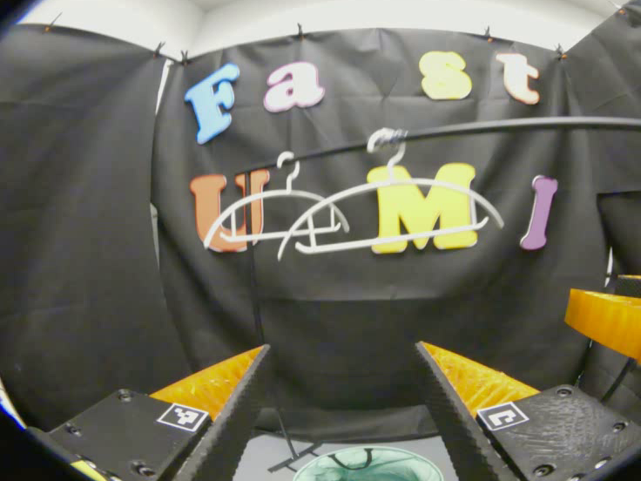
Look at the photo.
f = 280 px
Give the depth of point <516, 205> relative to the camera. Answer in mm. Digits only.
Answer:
718
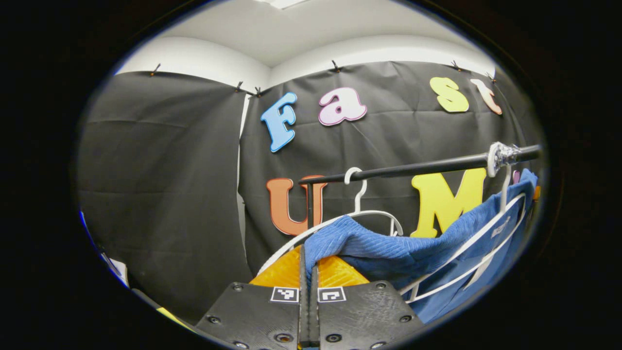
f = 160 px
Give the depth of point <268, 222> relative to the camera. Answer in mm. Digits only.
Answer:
693
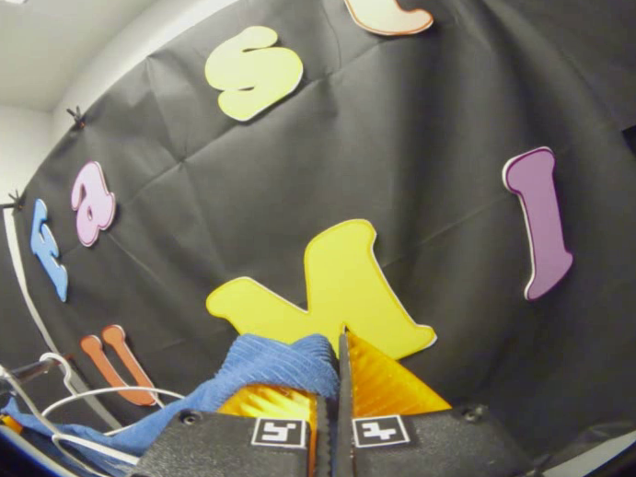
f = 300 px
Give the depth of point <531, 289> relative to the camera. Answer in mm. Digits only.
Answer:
419
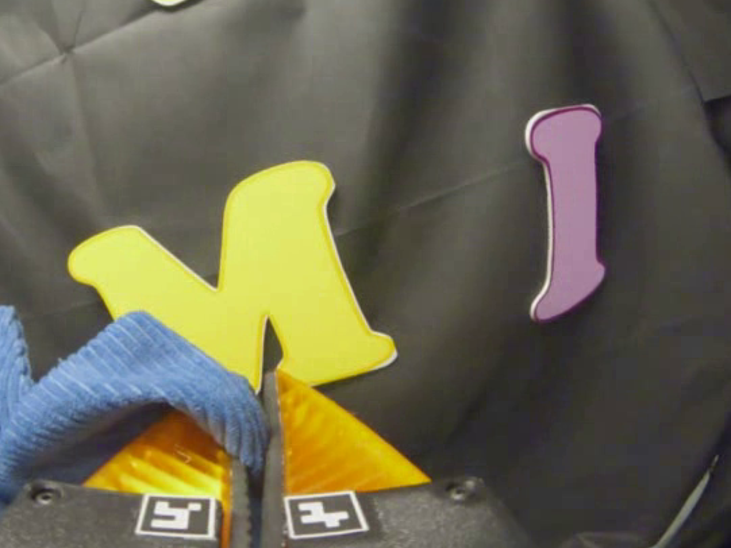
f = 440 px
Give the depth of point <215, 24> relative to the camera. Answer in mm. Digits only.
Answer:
435
